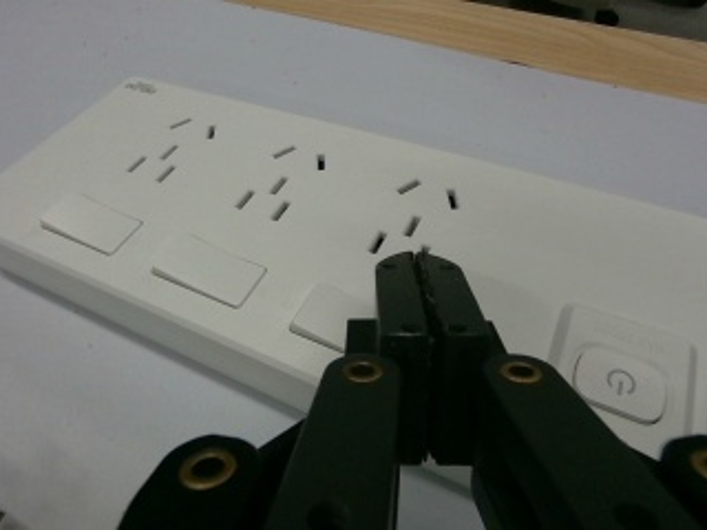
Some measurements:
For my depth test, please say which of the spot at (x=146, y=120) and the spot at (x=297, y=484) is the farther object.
The spot at (x=146, y=120).
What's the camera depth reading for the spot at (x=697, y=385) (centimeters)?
About 9.8 cm.
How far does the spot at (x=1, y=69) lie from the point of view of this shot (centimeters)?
About 26.2 cm.
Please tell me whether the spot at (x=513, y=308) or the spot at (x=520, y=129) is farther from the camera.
The spot at (x=520, y=129).
